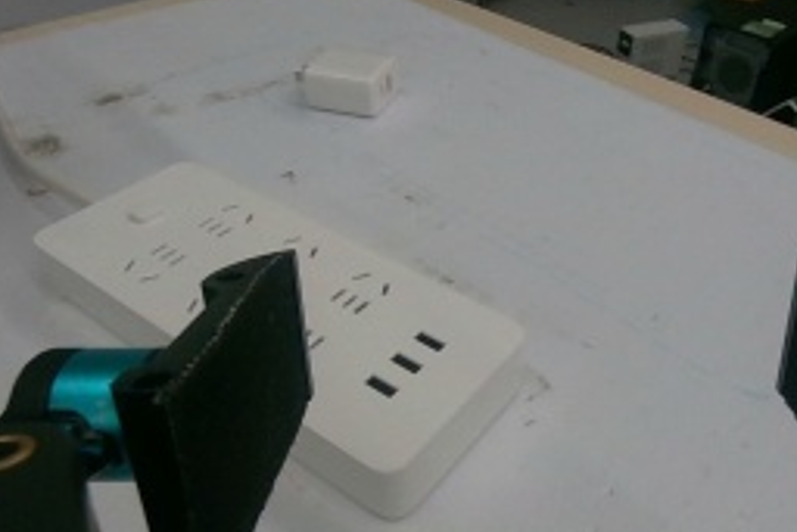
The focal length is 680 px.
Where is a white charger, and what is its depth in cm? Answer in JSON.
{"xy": [347, 79], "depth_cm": 43.5}
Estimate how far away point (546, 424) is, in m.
0.270
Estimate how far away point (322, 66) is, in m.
0.441
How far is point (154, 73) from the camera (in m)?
0.490
